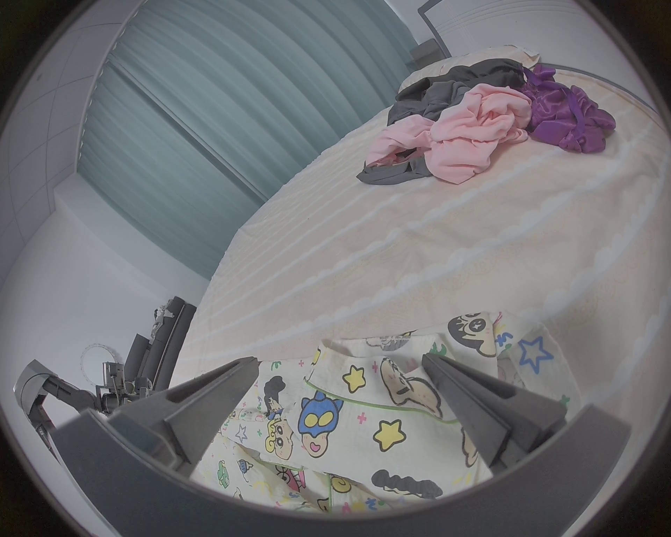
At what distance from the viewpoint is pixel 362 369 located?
13.1 cm

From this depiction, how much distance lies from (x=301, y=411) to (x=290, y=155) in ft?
5.098

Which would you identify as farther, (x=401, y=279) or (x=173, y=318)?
(x=173, y=318)

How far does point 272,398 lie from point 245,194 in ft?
5.494

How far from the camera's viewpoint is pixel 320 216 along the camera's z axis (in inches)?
16.31

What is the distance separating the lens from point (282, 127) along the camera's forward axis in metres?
1.100

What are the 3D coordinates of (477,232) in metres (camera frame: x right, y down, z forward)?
(0.144, -0.037, 0.152)

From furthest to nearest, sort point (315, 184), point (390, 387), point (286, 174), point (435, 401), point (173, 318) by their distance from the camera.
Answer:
point (173, 318)
point (286, 174)
point (315, 184)
point (390, 387)
point (435, 401)

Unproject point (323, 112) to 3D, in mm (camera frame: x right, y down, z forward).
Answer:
(-82, -1122, 1042)

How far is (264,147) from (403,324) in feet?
5.149

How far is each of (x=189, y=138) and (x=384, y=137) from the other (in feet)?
5.643

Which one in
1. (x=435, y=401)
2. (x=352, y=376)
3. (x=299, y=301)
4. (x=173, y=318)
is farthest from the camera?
(x=173, y=318)

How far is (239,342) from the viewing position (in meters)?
0.333

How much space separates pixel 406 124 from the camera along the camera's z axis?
0.237 m

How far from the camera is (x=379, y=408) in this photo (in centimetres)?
10.0

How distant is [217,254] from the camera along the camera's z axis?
1.920m

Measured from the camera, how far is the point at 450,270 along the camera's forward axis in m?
0.153

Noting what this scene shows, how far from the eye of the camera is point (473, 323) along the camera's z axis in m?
0.105

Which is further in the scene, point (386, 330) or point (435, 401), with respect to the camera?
point (386, 330)

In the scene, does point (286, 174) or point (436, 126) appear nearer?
point (436, 126)

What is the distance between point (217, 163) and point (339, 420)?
179.8 centimetres

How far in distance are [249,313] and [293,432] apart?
294 mm

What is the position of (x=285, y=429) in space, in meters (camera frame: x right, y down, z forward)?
(-0.045, 0.147, 0.129)
